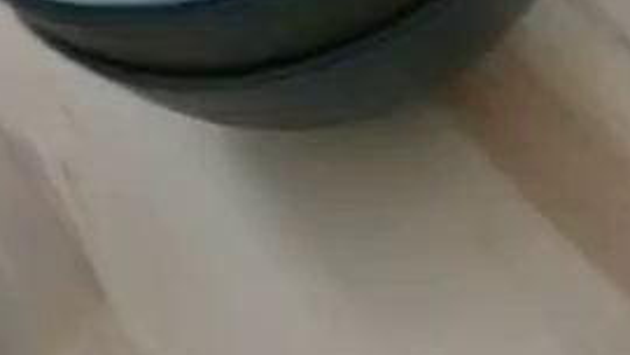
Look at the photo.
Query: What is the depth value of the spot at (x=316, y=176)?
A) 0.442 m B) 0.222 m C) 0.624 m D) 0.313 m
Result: B
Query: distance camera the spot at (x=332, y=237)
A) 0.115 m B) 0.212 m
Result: B
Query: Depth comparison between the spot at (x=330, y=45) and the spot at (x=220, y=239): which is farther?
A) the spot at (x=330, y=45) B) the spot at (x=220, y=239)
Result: B
